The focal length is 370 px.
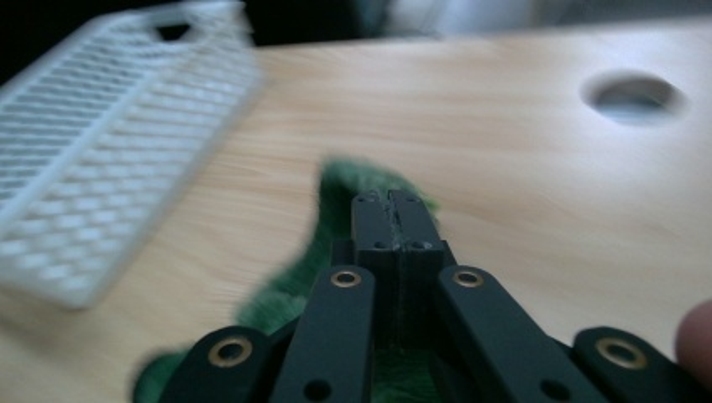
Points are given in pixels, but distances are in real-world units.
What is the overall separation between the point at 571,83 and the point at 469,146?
0.092 metres

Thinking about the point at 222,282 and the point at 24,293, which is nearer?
the point at 222,282

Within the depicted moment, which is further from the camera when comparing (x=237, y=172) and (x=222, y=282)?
(x=237, y=172)

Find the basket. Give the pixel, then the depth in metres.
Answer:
(101,151), 0.251 metres

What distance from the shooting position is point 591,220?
196 mm

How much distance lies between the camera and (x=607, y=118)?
234 millimetres

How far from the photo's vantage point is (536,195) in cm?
21.5

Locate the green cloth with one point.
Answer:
(356, 183)

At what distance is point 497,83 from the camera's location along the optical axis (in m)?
0.285

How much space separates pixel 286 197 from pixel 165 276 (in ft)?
0.337

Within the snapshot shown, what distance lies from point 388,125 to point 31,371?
1.003ft

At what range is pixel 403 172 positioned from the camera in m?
0.256

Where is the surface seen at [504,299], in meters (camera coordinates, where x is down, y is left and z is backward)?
(0.018, -0.028, -0.067)

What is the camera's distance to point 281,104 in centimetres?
35.5

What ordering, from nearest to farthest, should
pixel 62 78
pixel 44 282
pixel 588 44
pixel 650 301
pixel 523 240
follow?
1. pixel 650 301
2. pixel 523 240
3. pixel 44 282
4. pixel 588 44
5. pixel 62 78

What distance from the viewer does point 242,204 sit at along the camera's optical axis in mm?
283

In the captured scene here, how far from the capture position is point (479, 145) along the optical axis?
251 millimetres

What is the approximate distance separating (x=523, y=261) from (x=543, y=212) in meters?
0.034

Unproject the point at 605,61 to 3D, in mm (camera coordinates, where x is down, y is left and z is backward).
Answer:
(-104, -185, -266)
